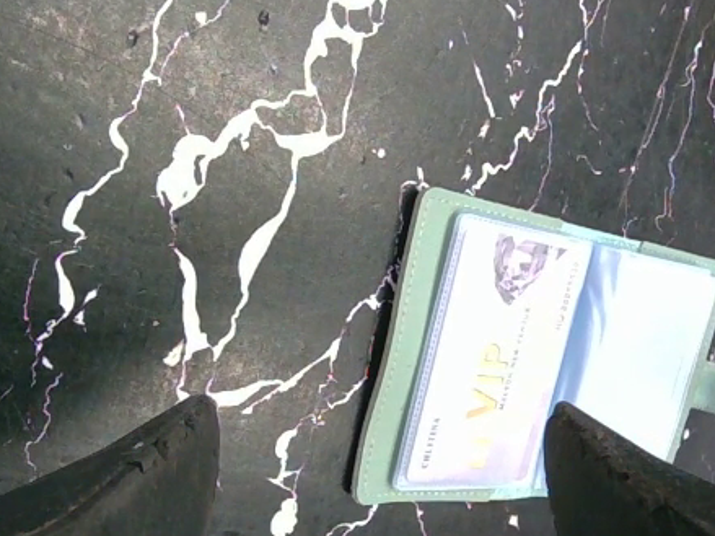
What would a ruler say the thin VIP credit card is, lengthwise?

9.1 centimeters.

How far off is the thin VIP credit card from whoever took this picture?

23.2 centimeters.

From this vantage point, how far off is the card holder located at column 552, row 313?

24.5 centimeters.

